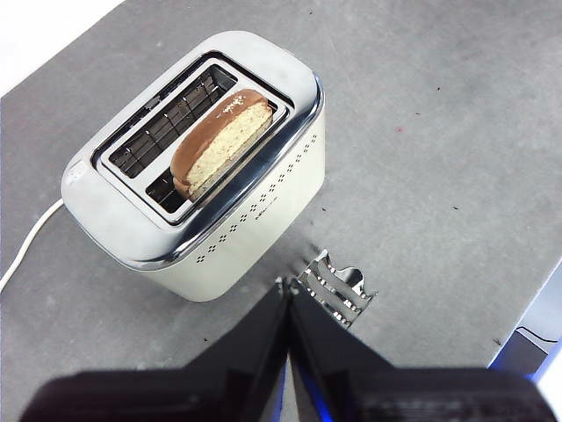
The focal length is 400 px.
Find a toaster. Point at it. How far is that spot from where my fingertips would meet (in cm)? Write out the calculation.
Where the fingertips would meet: pixel (287, 292), depth ≈ 13.3 cm
Toaster: pixel (196, 246), depth ≈ 33.7 cm
Ahead = object depth − fingertip depth = 33.7 − 13.3 = 20.4 cm
Right of the fingertips ≈ -7.7 cm
Down from the fingertips ≈ 0.3 cm
Straight-line distance = √(ahead² + right² + down²) = √(20.4² + (-7.7)² + 0.3²) = 21.8 cm
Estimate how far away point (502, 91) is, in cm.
56.3
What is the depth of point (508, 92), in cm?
56.1
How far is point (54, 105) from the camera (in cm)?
63.8
